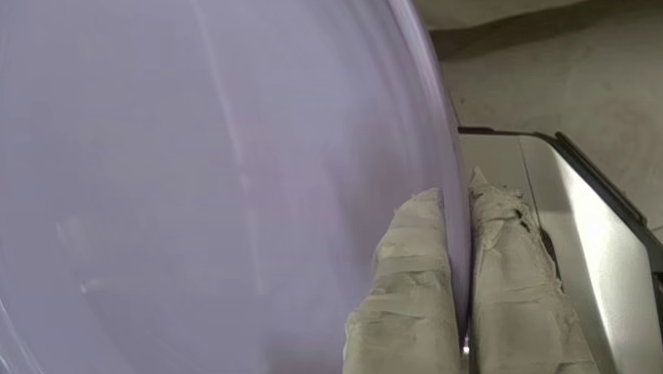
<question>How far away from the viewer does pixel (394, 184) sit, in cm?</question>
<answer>15.1</answer>
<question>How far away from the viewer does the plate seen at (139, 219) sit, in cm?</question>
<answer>20.0</answer>
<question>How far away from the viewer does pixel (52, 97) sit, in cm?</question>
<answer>20.4</answer>
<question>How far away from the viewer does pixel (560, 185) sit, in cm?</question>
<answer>60.8</answer>
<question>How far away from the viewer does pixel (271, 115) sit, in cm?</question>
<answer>16.9</answer>
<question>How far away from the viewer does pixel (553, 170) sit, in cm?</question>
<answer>61.3</answer>
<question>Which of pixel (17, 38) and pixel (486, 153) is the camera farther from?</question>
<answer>pixel (486, 153)</answer>
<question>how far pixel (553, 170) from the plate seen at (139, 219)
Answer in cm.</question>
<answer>49.5</answer>
